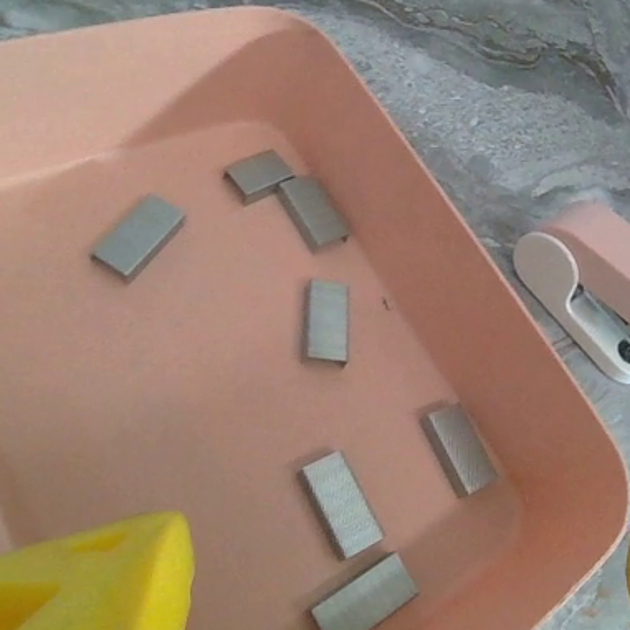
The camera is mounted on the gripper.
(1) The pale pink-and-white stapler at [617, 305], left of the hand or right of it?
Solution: right
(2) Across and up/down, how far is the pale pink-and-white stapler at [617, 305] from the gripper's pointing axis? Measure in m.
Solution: right: 0.068 metres, down: 0.020 metres
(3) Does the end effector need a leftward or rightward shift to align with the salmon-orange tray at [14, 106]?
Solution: left
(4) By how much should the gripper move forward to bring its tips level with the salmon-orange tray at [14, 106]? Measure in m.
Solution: around 0.105 metres
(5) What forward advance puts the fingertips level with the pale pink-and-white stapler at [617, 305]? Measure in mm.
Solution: around 124 millimetres
